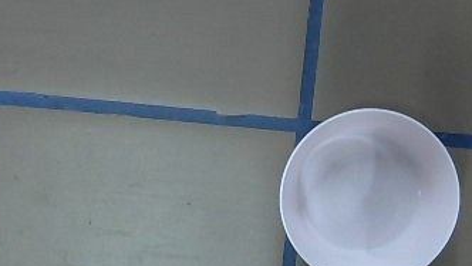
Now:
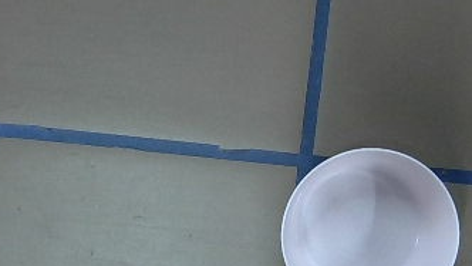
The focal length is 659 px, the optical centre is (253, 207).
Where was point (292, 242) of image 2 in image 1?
[291, 208]
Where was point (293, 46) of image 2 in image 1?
[291, 10]
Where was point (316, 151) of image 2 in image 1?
[314, 116]
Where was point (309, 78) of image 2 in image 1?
[307, 43]
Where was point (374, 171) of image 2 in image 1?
[374, 135]
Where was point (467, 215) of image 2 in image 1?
[467, 179]
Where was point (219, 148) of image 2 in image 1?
[217, 114]
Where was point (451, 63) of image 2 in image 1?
[450, 25]
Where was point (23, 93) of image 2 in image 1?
[19, 60]
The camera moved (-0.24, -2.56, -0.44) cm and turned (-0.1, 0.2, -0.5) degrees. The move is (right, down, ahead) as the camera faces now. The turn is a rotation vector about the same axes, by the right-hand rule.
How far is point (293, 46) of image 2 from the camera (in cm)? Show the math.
Same point in image 1: (291, 10)
Lens distortion: small
Corrected for the turn = (291, 10) rotated by (0.1, -0.2, 0.5) degrees = (290, 9)
Shift in y = 9 − 46 = -37 px
Pixels from centre = 9 − 207 = -198 px
Depth = (focal length × move down − pixels from centre × move ahead) / shift = (659 × (-2.56) − (-198) × (-0.44)) / (-37) = (-1687.04 − 87.12) / (-37) = -1774.16 / (-37) = 48.0 cm
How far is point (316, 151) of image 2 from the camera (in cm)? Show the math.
Same point in image 1: (314, 116)
Lens distortion: small
Corrected for the turn = (314, 116) rotated by (0.1, -0.2, 0.5) degrees = (312, 115)
Shift in y = 115 − 151 = -36 px
Pixels from centre = 115 − 207 = -92 px
Depth = (focal length × move down − pixels from centre × move ahead) / shift = (659 × (-2.56) − (-92) × (-0.44)) / (-36) = (-1687.04 − 40.48) / (-36) = -1727.52 / (-36) = 48.0 cm
